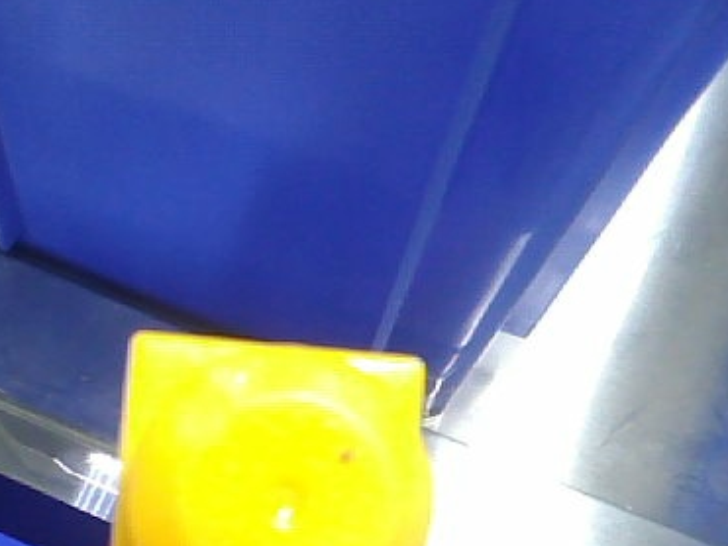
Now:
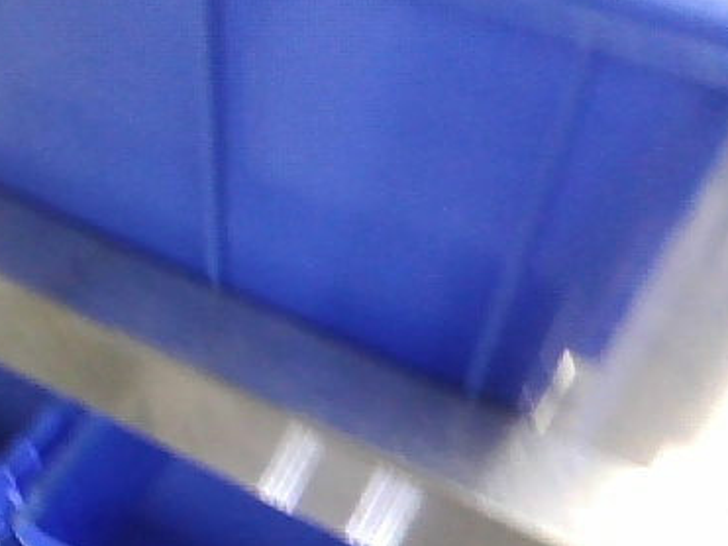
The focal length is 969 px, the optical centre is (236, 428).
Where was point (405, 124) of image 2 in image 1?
[232, 39]
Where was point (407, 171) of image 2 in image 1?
[243, 108]
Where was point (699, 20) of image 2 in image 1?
out of view
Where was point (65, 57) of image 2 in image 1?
out of view
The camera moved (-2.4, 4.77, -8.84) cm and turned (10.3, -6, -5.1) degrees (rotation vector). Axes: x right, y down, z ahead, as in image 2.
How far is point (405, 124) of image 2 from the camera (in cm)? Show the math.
Match in image 1: (232, 39)
Lens distortion: small
Without the rotation = (232, 39) rotated by (-10.3, 6, 5.1) degrees = (357, 233)
Parallax in y = 233 - 124 = 109 px
Pixels from centre = 233 - 428 = -195 px
Depth = (focal length · move down - pixels from centre · move ahead) / parallax = (969 · 4.77 - (-195) · (-8.84)) / 109 = (4622.13 - 1723.8) / 109 = 2898.33 / 109 = 26.6 cm
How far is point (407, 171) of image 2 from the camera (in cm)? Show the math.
Match in image 1: (243, 108)
Lens distortion: small
Without the rotation = (243, 108) rotated by (-10.3, 6, 5.1) degrees = (363, 297)
Parallax in y = 297 - 171 = 126 px
Pixels from centre = 297 - 428 = -131 px
Depth = (focal length · move down - pixels from centre · move ahead) / parallax = (969 · 4.77 - (-131) · (-8.84)) / 126 = (4622.13 - 1158.04) / 126 = 3464.09 / 126 = 27.5 cm
